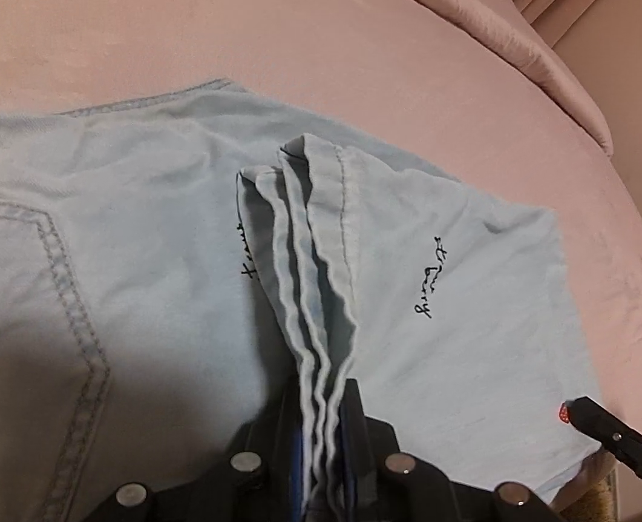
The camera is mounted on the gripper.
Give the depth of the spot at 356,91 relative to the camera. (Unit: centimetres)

I'd estimate 22.6cm.

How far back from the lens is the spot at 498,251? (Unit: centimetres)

Close to 18.7cm.

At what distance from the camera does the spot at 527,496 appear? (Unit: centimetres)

Roughly 5.6cm from the viewpoint.

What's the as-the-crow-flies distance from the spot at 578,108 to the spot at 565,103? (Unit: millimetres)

48mm

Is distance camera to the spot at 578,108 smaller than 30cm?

No.

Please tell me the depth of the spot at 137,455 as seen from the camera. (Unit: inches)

I'd estimate 3.3in.

